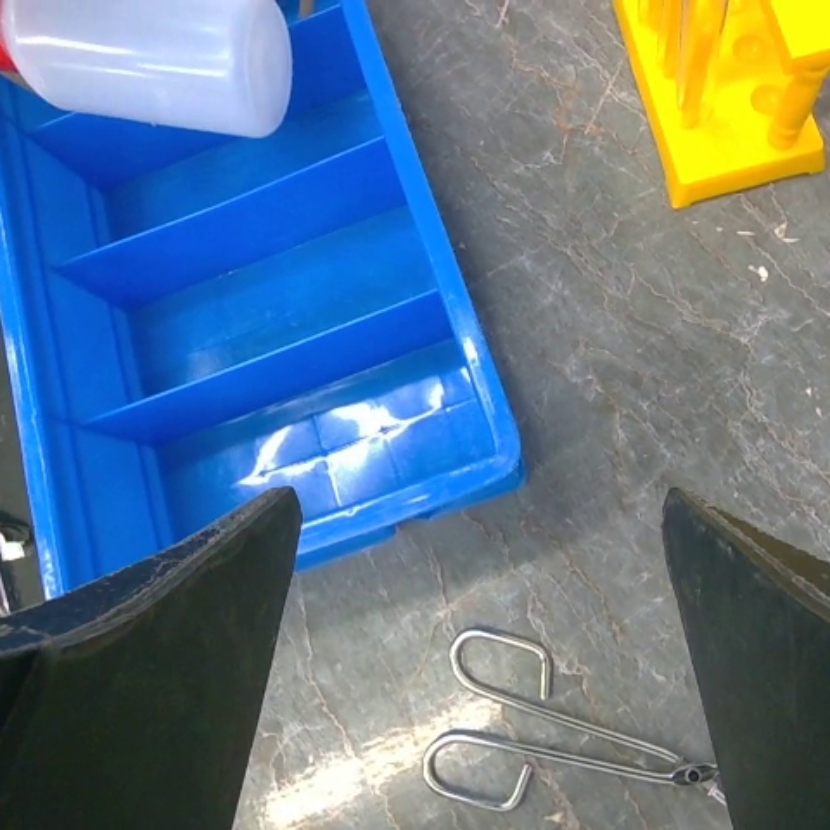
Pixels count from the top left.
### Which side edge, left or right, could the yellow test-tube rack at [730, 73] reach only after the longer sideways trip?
Left

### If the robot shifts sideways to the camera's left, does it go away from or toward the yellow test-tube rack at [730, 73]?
Away from

